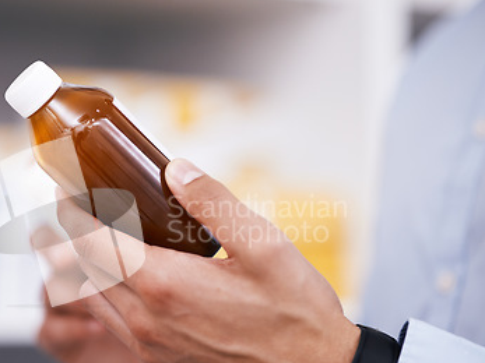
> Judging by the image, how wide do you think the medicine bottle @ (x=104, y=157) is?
4.8 centimeters
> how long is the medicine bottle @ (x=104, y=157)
13.0 centimeters
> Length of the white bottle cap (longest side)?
2.8 centimeters
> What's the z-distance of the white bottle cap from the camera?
49.2 centimeters
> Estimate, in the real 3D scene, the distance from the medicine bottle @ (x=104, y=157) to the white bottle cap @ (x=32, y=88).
5.1 centimeters
